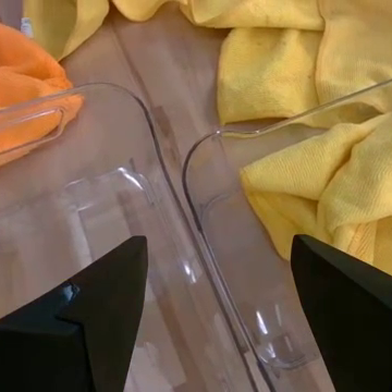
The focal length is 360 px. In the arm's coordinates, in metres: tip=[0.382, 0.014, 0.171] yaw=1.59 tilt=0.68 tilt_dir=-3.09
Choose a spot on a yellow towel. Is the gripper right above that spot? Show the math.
Yellow towel: at (371, 186)
Spot straight below the gripper: (214, 289)
Gap right in the picture ≈ 0.103 m
Gap up in the picture ≈ 0.062 m
Picture right, in the arm's axes = (cos(yaw), sin(yaw)) = (cos(1.59), sin(1.59)) = (-0.019, 1.000)
Picture up, in the arm's axes = (-sin(yaw), cos(yaw)) = (-1.000, -0.019)
Move = gap right × picture right + gap up × picture up = 0.103 × (-0.019, 1.000) + 0.062 × (-1.000, -0.019) = (-0.064, 0.102) m
New position = tip + move = (0.382, 0.014) + (-0.064, 0.102) = (0.318, 0.116) m
Distance to move = √((-0.064)² + 0.102²) = 0.120 m
Lined up (within 0.02 m)? 0.120 ≥ 0.02, so no
